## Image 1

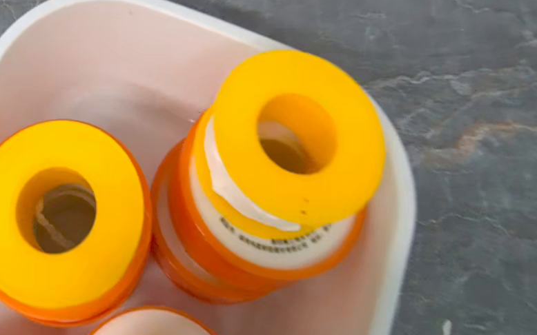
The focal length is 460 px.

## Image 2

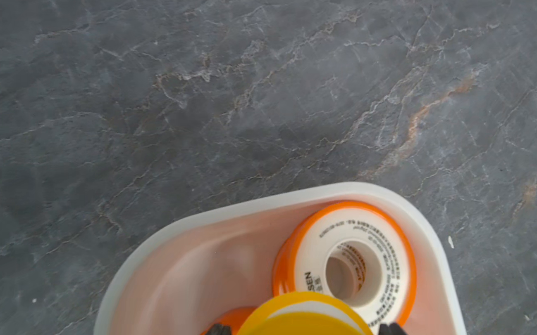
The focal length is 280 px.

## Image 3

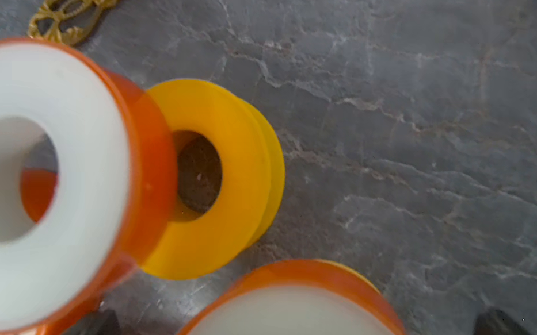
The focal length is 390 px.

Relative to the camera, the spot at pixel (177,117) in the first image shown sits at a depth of 225 mm.
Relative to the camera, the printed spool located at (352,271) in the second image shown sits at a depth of 154 mm.
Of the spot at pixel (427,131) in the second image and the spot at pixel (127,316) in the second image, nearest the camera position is the spot at pixel (127,316) in the second image.
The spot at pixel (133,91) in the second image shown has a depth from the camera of 206 mm.
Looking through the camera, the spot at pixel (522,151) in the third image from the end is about 278 mm away.
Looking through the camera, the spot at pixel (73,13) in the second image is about 214 mm away.
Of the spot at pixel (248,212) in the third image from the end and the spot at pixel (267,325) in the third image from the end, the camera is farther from the spot at pixel (267,325) in the third image from the end.
